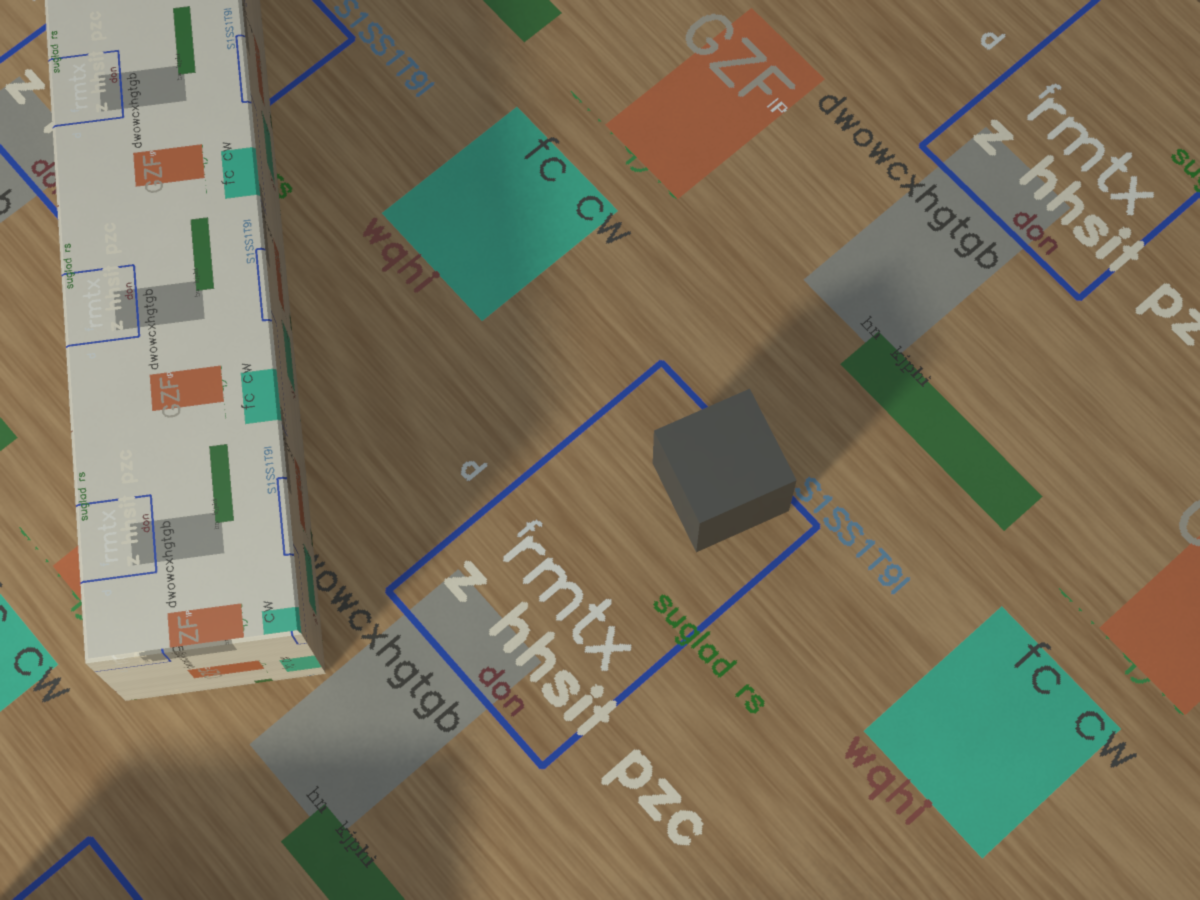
Prompt: Camera distance of the cube seen at [723, 470] (cm)? A rough figure will do. Reply in plain English.
Response: From the lens, the cube seen at [723, 470] is about 50 cm away.

Prompt: How far does the camera sit from point [1036, 641] (cm)? A rough figure will do. Reply in plain English.
Response: The distance from the camera to point [1036, 641] is 51 cm.

Prompt: Point [238, 642] is how far from the camera (cm)? A rough figure will do. Reply in plain English.
Response: The camera sees point [238, 642] at a depth of 47 cm.

Prompt: In this picture, how far from the camera is point [307, 555] (cm)? A rough figure will do. Reply in plain English.
Response: Looking through the camera, point [307, 555] is about 51 cm away.

Prompt: Is point [578, 239] less than 84 cm from the camera? (yes/no)
Response: Yes

